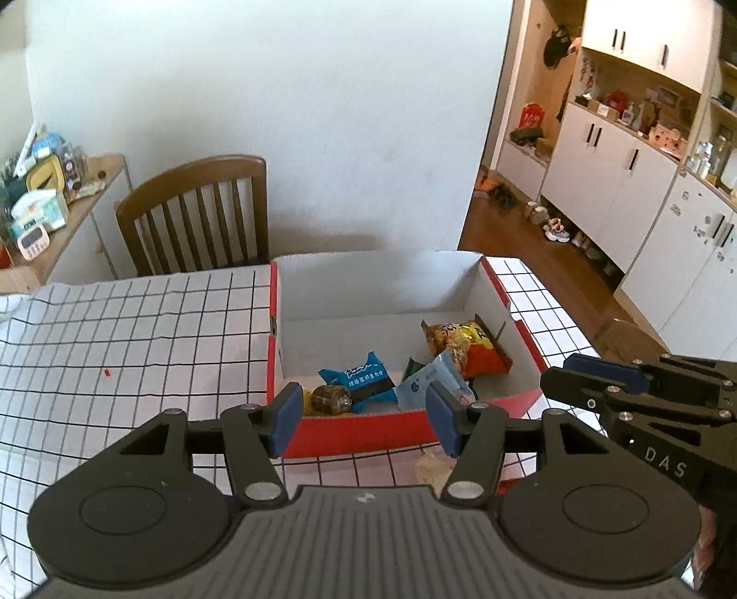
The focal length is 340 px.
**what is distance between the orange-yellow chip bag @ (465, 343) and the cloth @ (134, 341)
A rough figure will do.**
46 centimeters or so.

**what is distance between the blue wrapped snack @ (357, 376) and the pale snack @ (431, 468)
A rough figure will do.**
13 centimeters or so.

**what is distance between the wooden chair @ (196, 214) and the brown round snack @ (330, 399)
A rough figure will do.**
82 centimeters or so.

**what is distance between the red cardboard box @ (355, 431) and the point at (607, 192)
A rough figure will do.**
226 centimeters or so.

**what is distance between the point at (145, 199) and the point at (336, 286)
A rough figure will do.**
64 centimeters or so.

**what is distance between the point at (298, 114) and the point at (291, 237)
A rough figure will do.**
47 centimeters or so.

